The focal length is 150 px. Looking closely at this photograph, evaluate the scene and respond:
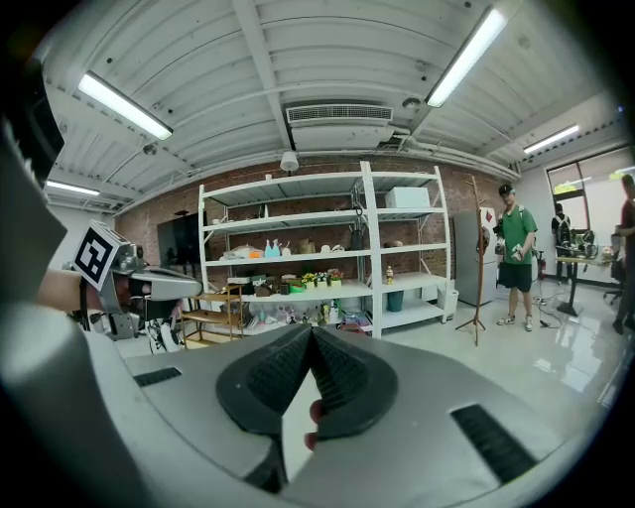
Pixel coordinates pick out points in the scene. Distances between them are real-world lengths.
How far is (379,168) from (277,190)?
1.63m

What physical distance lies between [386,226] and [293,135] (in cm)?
182.1

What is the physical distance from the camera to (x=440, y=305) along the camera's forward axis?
1598 millimetres

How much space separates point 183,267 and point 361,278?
2820 millimetres

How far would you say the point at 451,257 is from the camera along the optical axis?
207.7 cm

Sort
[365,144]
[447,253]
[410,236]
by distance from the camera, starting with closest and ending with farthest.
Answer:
[447,253]
[365,144]
[410,236]

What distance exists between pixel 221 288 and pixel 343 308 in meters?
1.98

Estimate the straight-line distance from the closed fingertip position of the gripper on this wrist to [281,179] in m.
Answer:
1.65

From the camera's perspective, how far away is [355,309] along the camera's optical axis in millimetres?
2019

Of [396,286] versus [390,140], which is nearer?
[396,286]

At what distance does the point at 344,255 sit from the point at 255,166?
2.02 metres

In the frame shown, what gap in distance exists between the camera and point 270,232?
217.1cm

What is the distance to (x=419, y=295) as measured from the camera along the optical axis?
2084 millimetres

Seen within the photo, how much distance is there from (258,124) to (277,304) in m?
2.63

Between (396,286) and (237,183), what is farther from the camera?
(237,183)

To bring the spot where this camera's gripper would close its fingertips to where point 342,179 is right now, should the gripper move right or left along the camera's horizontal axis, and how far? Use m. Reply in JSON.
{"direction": "right", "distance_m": 0.343}

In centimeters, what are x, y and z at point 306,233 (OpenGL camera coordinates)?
(-10.9, 28.2, -215.6)

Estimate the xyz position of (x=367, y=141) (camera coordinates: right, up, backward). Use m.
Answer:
(0.769, 1.591, -1.773)

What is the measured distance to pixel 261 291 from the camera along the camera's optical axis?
1.54 metres

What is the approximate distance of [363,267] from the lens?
6.779ft

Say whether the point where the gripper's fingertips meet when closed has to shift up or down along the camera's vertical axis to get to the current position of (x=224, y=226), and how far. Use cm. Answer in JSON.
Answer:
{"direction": "up", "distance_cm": 35.0}

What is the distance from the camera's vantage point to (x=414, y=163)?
6.702ft

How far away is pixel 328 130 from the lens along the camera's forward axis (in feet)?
5.13

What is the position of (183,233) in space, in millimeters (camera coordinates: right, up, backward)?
(-1940, 288, -1802)

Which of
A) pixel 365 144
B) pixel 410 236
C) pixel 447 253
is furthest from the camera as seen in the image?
pixel 410 236

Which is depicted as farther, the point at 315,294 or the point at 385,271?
the point at 385,271

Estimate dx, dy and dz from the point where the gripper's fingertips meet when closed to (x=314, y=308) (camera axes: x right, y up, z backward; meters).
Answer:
(0.013, -0.762, -2.028)
